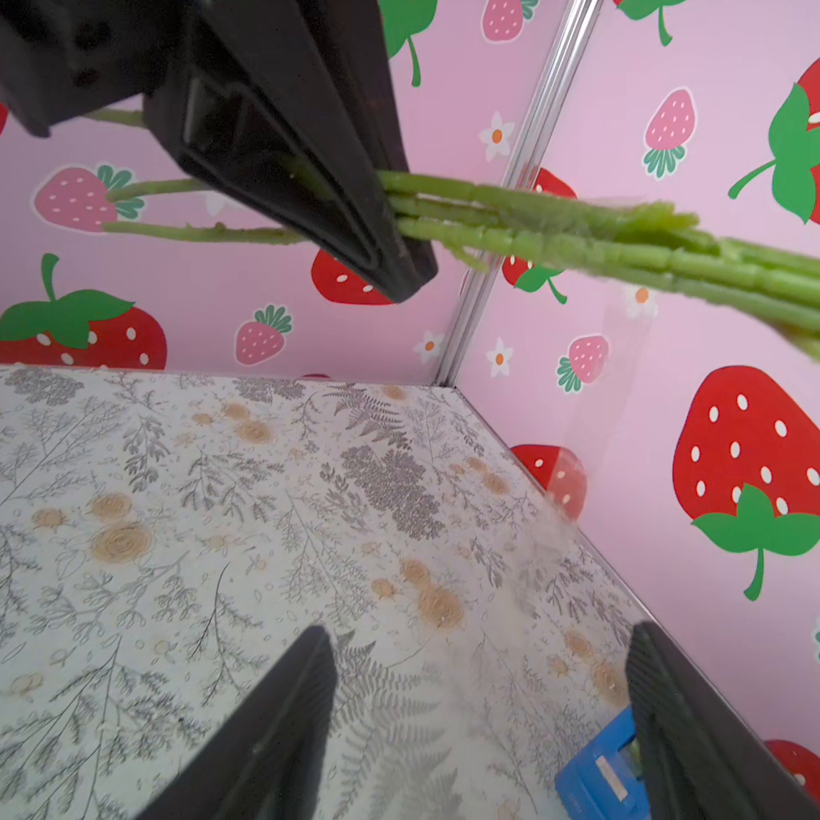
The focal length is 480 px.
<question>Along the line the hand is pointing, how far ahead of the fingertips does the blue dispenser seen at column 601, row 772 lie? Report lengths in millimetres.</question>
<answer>About 122 millimetres.</answer>
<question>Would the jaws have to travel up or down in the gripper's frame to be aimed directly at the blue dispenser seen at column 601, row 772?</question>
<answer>Down.</answer>
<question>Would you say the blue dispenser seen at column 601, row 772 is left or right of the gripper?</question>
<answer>Right.</answer>
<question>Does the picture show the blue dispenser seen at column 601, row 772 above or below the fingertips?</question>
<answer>Below.</answer>
